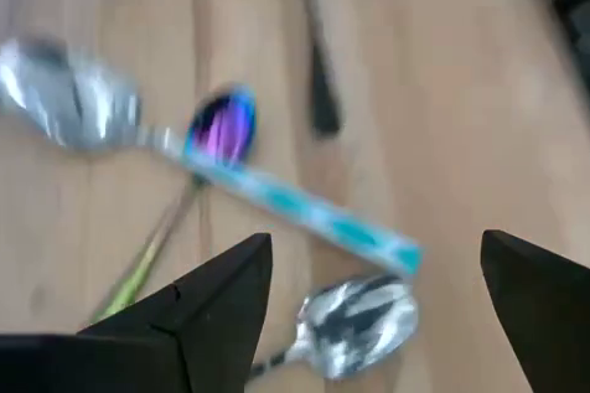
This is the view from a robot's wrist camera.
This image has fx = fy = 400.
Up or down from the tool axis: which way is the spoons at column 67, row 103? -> Up.
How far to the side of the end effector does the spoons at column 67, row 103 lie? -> 14.1 centimetres to the left.
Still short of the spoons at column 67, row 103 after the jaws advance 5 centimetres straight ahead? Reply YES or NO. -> YES.
